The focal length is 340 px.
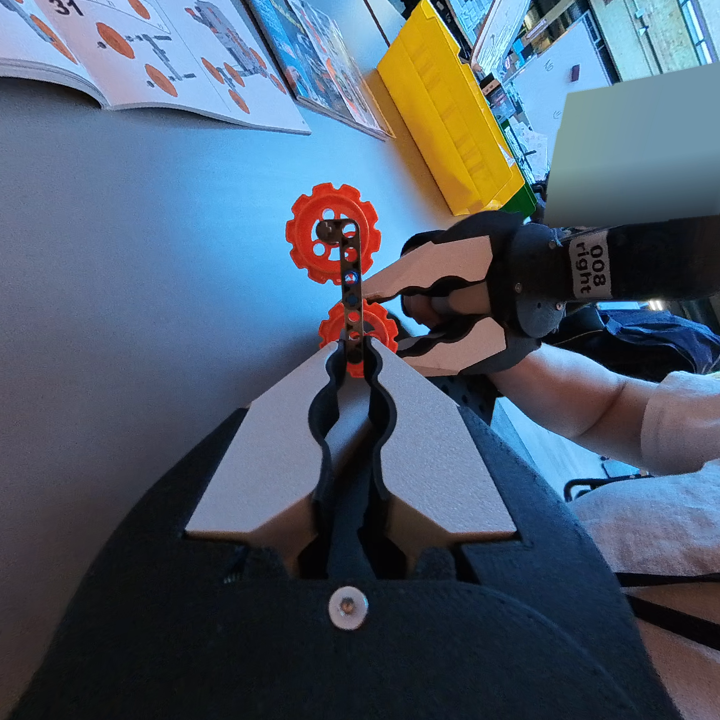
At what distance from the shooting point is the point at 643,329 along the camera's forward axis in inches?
44.86

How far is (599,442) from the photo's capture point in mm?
369

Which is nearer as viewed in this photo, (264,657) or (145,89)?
(264,657)

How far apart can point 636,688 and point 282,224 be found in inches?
9.74

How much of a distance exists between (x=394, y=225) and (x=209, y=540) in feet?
1.209

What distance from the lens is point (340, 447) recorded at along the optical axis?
191 mm

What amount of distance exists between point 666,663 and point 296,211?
315mm

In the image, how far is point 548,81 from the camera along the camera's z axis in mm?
3084

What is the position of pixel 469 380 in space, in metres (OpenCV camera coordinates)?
(0.103, 0.020, 0.315)

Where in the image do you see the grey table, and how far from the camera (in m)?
(131, 277), 0.141 m

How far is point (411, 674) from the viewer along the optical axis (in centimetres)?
4.2

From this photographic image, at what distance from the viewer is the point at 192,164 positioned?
0.626ft

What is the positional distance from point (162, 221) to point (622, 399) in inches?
16.91

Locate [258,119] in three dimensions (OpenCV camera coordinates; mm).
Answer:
(-74, -174, 252)

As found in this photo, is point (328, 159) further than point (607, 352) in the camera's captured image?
No

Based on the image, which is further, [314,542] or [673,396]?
[673,396]

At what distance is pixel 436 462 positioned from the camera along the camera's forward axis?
0.078 m

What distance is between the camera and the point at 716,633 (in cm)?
17.9
